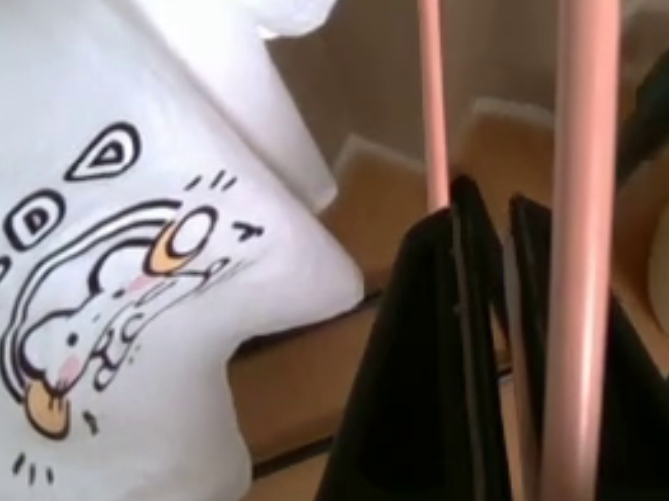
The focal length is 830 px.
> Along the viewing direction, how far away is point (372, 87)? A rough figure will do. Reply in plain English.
The camera sees point (372, 87) at a depth of 98 cm.
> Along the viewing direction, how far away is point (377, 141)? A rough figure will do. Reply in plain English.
The camera sees point (377, 141) at a depth of 116 cm.
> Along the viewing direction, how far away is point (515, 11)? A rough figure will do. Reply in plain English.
The camera sees point (515, 11) at a depth of 94 cm.
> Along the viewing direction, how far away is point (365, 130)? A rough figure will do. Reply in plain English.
The camera sees point (365, 130) at a depth of 114 cm.
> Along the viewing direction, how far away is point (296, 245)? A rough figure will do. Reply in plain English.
The camera sees point (296, 245) at a depth of 60 cm.
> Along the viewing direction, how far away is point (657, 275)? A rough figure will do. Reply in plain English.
The camera sees point (657, 275) at a depth of 103 cm.
